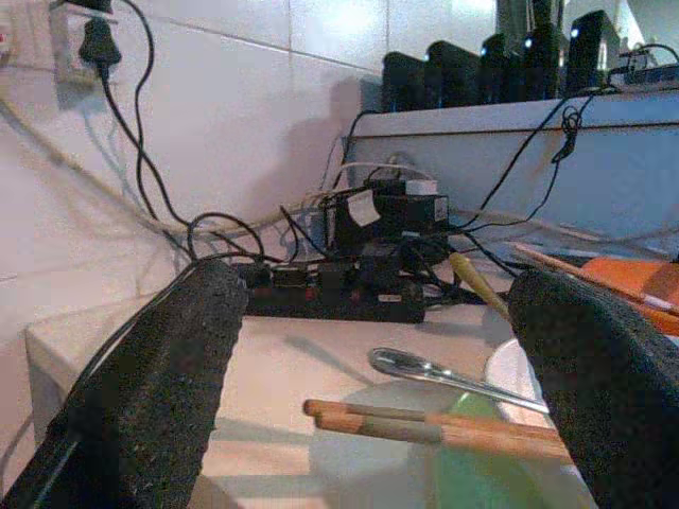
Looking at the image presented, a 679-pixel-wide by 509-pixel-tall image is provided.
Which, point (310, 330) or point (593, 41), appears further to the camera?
point (593, 41)

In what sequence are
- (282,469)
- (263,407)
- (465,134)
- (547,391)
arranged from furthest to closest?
(465,134) > (263,407) > (282,469) > (547,391)

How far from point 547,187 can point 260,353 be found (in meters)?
0.438

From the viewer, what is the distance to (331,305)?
463mm

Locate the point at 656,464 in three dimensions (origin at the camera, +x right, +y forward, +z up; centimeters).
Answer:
(4.4, 5.8, -2.9)

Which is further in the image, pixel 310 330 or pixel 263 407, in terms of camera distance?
pixel 310 330

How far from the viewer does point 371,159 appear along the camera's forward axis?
77.2 centimetres

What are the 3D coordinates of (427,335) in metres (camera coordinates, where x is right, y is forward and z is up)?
(0.087, 0.425, -0.080)

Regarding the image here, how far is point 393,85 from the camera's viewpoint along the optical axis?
74.6 centimetres

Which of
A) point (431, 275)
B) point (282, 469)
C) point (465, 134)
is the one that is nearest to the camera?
point (282, 469)

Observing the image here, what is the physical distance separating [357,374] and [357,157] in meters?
0.522

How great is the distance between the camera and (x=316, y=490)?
232mm

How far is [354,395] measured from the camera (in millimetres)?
324

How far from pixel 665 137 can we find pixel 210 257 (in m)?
0.558

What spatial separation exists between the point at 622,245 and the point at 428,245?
23.8cm

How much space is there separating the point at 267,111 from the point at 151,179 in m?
0.216

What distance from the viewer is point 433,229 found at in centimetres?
62.0

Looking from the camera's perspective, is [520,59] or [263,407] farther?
[520,59]

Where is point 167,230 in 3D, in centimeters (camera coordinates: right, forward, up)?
(-21.9, 54.1, 3.1)

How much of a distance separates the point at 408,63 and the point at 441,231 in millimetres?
321

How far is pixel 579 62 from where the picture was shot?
561 millimetres

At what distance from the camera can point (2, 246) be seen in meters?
0.425

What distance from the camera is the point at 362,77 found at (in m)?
0.796
